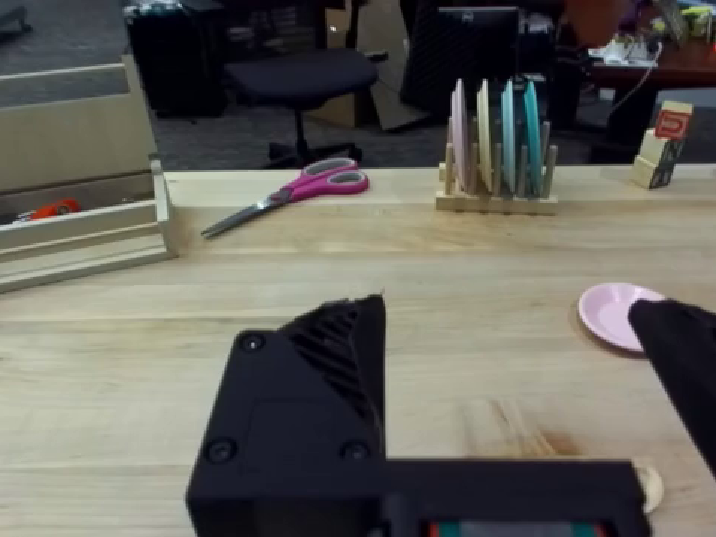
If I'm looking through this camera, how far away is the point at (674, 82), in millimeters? approximately 1303 millimeters
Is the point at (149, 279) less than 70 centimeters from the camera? yes
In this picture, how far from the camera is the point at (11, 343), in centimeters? approximately 43.7 centimeters
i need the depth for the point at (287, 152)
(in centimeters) approximately 258.6 centimeters
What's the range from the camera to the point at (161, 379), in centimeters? approximately 39.9 centimeters
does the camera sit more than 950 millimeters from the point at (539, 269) no
